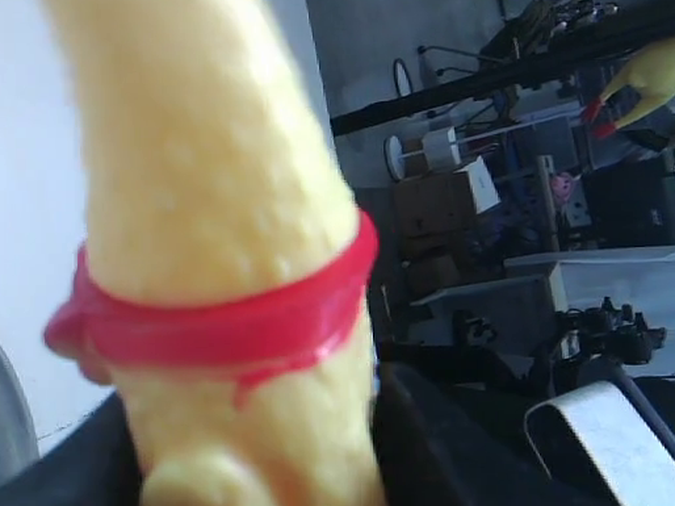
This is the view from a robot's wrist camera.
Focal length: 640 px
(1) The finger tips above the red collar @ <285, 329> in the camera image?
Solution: nope
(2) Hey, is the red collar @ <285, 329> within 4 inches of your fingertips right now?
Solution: yep
